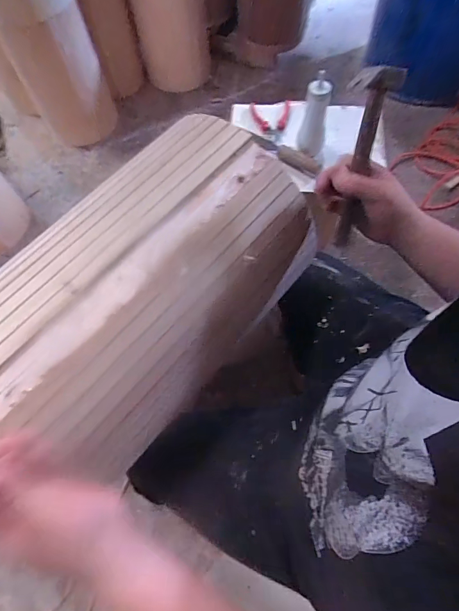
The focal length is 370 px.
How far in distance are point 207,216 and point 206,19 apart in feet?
5.57

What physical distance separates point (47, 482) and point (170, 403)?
20.4 cm

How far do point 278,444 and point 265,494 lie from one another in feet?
0.21

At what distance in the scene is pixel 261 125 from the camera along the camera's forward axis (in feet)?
3.11

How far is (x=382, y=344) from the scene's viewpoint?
1.788 ft

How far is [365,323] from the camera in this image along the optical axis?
0.59 m

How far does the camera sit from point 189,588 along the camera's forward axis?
0.31m

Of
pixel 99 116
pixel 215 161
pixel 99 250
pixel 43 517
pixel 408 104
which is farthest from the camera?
pixel 99 116

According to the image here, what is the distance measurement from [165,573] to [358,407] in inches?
8.56

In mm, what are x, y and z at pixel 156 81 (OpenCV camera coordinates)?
(-391, -1197, 1965)

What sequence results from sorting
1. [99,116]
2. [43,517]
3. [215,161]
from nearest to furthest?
[43,517] < [215,161] < [99,116]

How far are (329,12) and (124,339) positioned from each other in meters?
2.10

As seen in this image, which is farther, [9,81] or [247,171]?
[9,81]

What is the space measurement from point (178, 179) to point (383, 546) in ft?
1.40

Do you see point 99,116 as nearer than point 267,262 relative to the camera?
No

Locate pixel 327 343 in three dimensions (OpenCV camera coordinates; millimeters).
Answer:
(160, 62, 603)

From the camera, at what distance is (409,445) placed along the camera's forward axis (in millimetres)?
245

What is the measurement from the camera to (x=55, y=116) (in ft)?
5.51

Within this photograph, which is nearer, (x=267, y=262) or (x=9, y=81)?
(x=267, y=262)

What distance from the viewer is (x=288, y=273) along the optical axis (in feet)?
1.84

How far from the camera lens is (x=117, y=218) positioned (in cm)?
44.7

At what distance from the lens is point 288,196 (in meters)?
0.50

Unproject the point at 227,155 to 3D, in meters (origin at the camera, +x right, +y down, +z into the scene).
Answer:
(-0.003, -0.197, 0.485)
